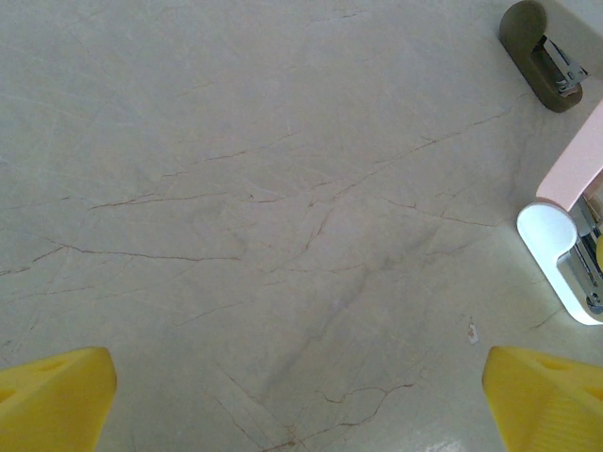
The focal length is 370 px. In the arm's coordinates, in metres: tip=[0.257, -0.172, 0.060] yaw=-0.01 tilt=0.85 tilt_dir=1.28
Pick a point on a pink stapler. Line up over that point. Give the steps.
Pink stapler: at (558, 226)
Going straight down, the gripper lands at: (263, 366)
Offset right in the picture ≈ 0.126 m
Offset up in the picture ≈ 0.056 m
Picture right, in the arm's axes = (cos(yaw), sin(yaw)) = (cos(-0.01), sin(-0.01)) = (1.000, -0.010)
Picture up, in the arm's axes = (-sin(yaw), cos(yaw)) = (0.010, 1.000)
Move = offset right × picture right + offset up × picture up = 0.126 × (1.000, -0.010) + 0.056 × (0.010, 1.000) = (0.127, 0.055) m
Goal = tip + move = (0.257, -0.172) + (0.127, 0.055) = (0.384, -0.117) m
Distance to move = √(0.127² + 0.055²) = 0.138 m
Lined up to begin with (within 0.02 m)? 0.138 ≥ 0.02, so no
